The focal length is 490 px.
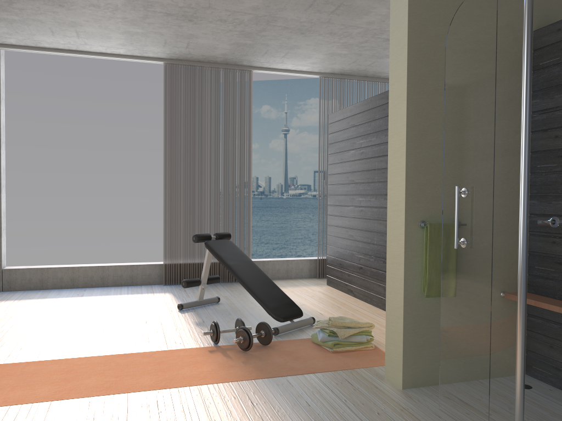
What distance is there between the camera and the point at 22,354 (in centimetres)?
336

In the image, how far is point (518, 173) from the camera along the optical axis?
6.57ft

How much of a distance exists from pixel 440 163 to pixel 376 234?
214cm

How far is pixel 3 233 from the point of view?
18.3 ft

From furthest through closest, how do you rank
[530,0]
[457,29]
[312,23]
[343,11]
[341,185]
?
[341,185] → [312,23] → [343,11] → [457,29] → [530,0]

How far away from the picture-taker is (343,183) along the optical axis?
567cm

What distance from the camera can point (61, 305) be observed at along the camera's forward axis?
4.90 meters

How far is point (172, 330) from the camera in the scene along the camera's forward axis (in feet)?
13.1

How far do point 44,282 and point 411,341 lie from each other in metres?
4.52

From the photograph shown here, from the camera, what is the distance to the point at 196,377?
9.72ft

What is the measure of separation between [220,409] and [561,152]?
202 centimetres

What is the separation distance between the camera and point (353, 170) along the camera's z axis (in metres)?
5.40

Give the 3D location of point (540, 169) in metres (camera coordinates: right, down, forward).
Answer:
(1.06, -0.17, 1.99)

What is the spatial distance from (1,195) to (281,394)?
4.40 metres

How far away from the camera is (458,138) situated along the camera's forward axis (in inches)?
93.2

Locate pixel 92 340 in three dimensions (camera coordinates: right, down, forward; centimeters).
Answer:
(-144, 99, 371)

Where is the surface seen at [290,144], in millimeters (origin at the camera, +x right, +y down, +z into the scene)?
(709, -4880, 35913)

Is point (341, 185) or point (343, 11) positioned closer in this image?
point (343, 11)

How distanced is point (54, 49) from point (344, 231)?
3.90 metres

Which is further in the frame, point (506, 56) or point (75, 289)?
point (75, 289)

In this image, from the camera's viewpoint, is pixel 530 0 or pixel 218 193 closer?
pixel 530 0

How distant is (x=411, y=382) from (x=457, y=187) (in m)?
1.23

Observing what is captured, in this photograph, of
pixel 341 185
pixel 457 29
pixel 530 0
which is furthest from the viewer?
pixel 341 185
